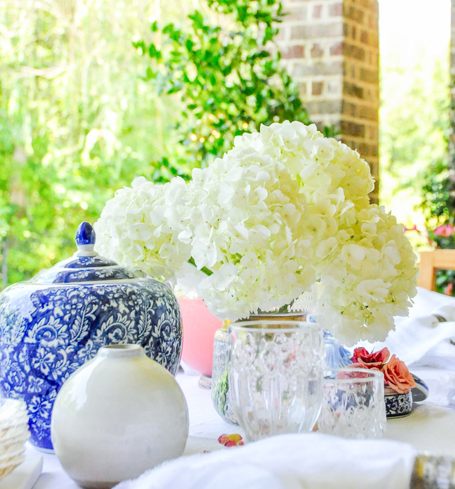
Find the distance between the spot at pixel (x=279, y=141) and the small patterned dish at (x=397, y=403). (in cm) Answer in JSON.
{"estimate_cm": 36.8}
Range to the glass tumbler at (x=275, y=375), in cm? Answer in JSON.
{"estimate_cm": 101.6}
Say whether the hydrangea bouquet at (x=272, y=232) sits closer to the lens than the pink bowl at (x=198, y=335) does. Answer in JSON.
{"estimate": true}
